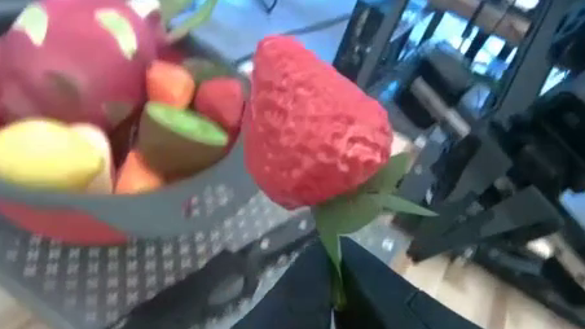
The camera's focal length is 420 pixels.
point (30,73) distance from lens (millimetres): 229
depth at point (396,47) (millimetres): 2254
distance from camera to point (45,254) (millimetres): 254
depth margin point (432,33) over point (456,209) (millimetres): 2423
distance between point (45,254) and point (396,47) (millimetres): 2227
